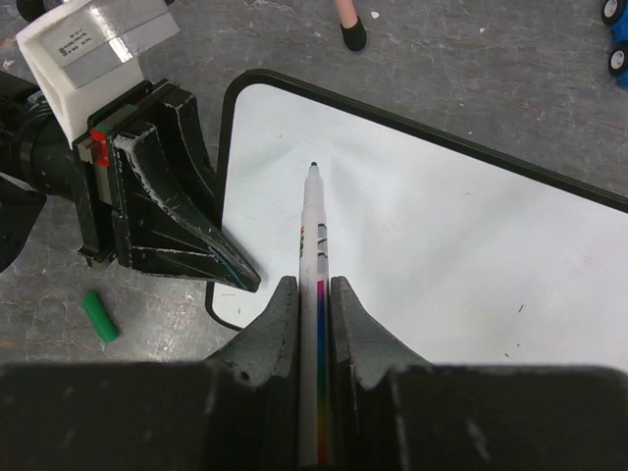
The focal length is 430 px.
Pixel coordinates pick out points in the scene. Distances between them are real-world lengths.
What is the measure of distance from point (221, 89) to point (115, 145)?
193 millimetres

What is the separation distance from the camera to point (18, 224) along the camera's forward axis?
0.875 ft

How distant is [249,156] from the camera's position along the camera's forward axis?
210mm

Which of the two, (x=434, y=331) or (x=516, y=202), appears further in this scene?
(x=434, y=331)

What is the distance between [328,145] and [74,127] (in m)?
0.117

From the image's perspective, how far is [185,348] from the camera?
0.353m

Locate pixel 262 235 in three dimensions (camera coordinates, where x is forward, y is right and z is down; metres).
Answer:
(0.249, -0.030, 0.000)

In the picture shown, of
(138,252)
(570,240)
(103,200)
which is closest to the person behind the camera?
(570,240)

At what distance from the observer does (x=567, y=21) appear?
381 millimetres

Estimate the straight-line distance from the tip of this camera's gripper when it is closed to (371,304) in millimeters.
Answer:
128

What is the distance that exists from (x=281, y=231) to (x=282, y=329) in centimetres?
15.1

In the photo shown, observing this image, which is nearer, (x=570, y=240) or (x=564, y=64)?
(x=570, y=240)

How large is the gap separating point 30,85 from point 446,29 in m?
0.328

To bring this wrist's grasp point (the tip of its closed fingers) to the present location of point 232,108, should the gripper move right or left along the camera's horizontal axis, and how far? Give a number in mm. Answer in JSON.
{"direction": "left", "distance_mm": 39}

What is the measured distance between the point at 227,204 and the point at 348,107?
0.094 meters

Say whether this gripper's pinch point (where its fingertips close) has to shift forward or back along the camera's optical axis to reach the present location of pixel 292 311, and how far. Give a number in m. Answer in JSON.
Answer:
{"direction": "back", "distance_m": 0.041}

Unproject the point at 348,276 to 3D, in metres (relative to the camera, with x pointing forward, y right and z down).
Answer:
(0.256, 0.021, 0.025)

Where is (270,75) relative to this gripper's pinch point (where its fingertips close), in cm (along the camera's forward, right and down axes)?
(3.6, -2.1, -8.8)

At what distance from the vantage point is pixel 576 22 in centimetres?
38.1

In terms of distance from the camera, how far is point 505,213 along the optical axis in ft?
0.661

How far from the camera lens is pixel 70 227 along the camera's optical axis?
360mm

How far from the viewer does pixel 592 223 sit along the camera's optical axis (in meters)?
0.195

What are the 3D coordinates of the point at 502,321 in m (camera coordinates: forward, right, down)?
(0.255, 0.115, 0.052)

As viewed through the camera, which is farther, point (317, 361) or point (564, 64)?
point (564, 64)

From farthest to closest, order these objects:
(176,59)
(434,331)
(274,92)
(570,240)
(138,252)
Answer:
(176,59)
(434,331)
(138,252)
(570,240)
(274,92)

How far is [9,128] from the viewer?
0.223m

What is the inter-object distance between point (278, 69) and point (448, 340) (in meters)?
0.265
